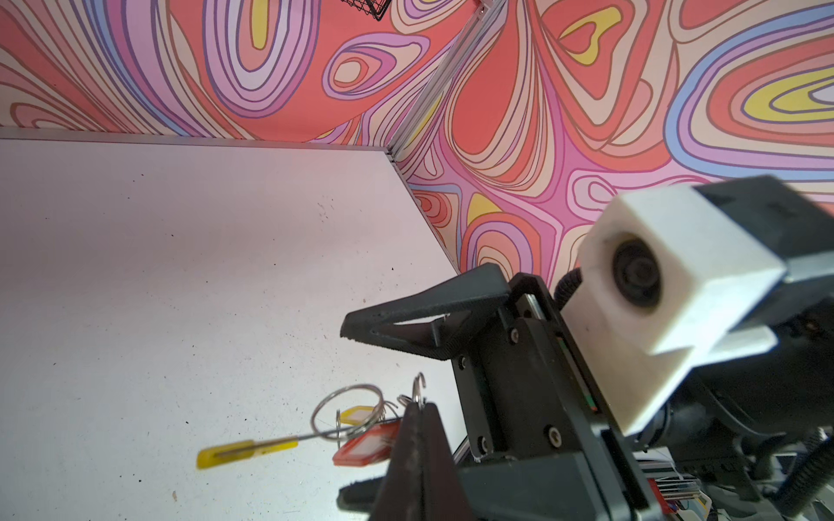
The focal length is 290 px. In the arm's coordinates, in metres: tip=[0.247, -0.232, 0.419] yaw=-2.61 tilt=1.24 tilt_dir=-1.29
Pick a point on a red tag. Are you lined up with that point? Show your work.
Red tag: at (352, 454)
Going straight down, the gripper lands at: (372, 439)
Error right in the picture ~ -0.005 m
Error up in the picture ~ -0.005 m
Picture right, in the arm's axes = (cos(yaw), sin(yaw)) = (cos(-2.61), sin(-2.61)) = (-0.862, -0.507)
Picture up, in the arm's axes = (-sin(yaw), cos(yaw)) = (0.507, -0.862)
Move = error right * picture right + error up * picture up = -0.005 * (-0.862, -0.507) + (-0.005) * (0.507, -0.862) = (0.002, 0.007) m
Target = tip + move = (0.247, -0.232) + (0.002, 0.007) = (0.249, -0.225) m
Length of the move = sqrt(0.002**2 + 0.007**2) = 0.007 m
Lined up (within 0.02 m)? 0.007 < 0.02, so yes
